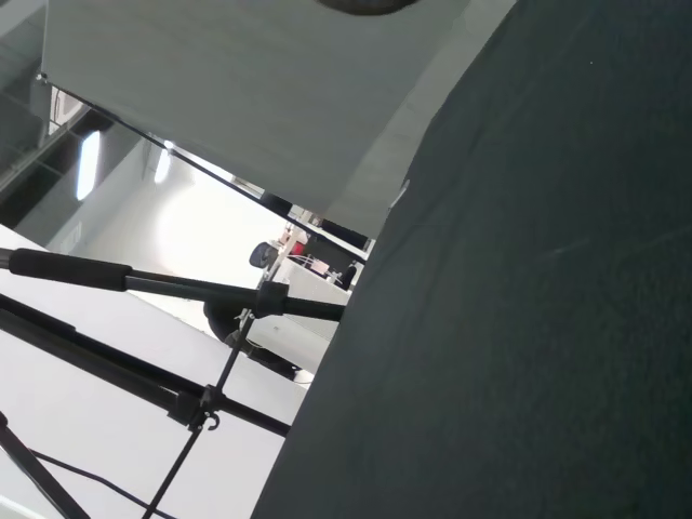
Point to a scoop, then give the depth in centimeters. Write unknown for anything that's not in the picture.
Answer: unknown
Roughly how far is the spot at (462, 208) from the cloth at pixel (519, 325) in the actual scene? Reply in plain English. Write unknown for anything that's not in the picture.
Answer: Measured point to point, the spot at (462, 208) and the cloth at pixel (519, 325) are 20.1 cm apart.
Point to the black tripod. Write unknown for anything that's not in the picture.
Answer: (177, 287)
